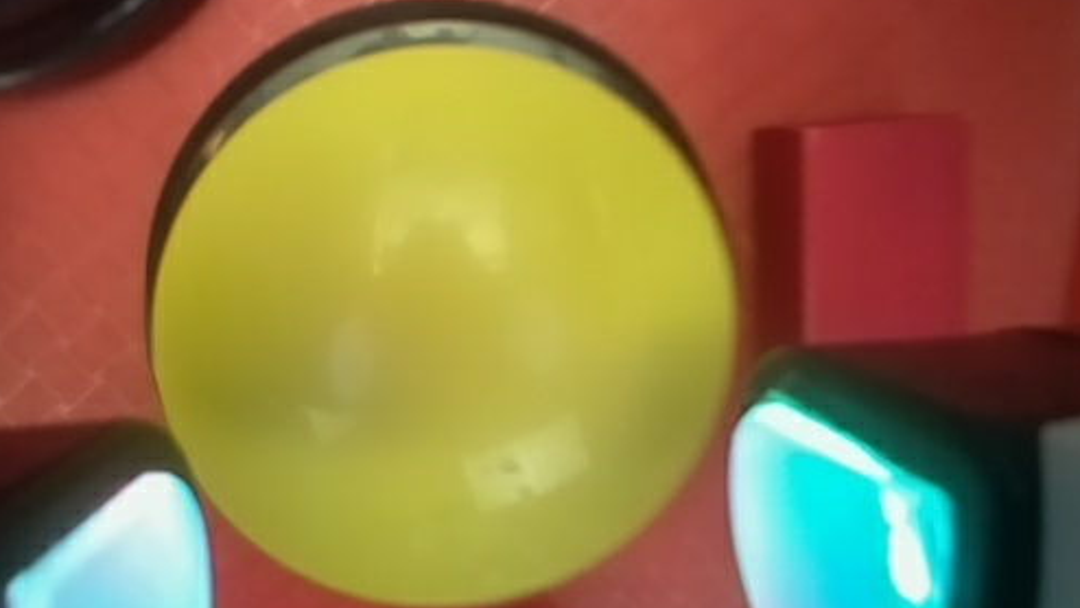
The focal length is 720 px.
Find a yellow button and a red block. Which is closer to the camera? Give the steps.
Yellow button: at (444, 322), depth ≈ 8.2 cm
Red block: at (879, 228), depth ≈ 10.8 cm
Compare the depths: 8.2 < 10.8
Closer: yellow button
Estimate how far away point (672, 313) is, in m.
0.09
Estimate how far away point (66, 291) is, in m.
0.12
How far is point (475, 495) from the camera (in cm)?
8.6
